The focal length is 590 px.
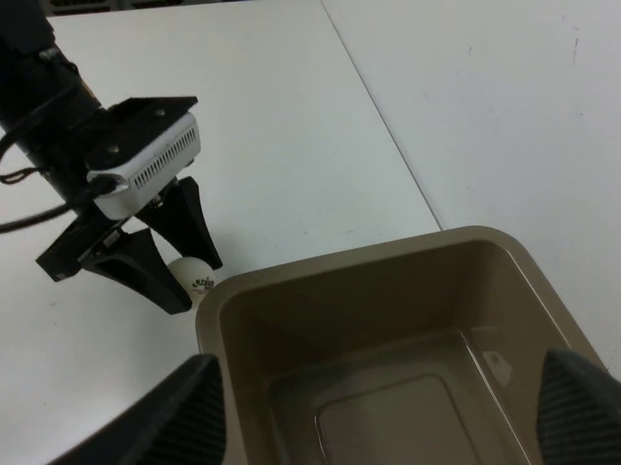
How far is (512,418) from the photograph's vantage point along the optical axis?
41.5cm

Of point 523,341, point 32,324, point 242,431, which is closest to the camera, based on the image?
point 242,431

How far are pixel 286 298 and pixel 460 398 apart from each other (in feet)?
0.51

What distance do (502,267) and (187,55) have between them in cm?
49.7

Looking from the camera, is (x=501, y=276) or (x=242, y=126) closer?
(x=501, y=276)

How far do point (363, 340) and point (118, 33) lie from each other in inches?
20.84

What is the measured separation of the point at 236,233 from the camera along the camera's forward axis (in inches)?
21.41

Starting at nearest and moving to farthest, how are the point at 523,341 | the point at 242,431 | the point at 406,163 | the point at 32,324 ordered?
the point at 242,431
the point at 523,341
the point at 32,324
the point at 406,163

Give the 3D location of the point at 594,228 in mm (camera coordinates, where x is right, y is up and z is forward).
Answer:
(171, 3, 342)

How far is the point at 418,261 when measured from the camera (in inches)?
16.12

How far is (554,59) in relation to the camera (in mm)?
351

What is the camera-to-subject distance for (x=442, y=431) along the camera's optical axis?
0.41 m

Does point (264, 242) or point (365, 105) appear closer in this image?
point (264, 242)

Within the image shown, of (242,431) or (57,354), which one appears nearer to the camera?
(242,431)

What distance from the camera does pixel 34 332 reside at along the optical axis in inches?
18.38

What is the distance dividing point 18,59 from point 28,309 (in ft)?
0.71

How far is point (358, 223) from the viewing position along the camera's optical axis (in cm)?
55.9

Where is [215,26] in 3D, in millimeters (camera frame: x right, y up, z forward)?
(-122, 268, 785)

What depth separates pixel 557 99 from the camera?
35.4cm

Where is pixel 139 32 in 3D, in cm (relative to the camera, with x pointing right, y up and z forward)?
(-21.1, 24.9, 76.2)

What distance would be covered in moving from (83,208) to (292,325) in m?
0.15

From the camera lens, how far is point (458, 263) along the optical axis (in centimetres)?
42.1

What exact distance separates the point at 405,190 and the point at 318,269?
0.23 m
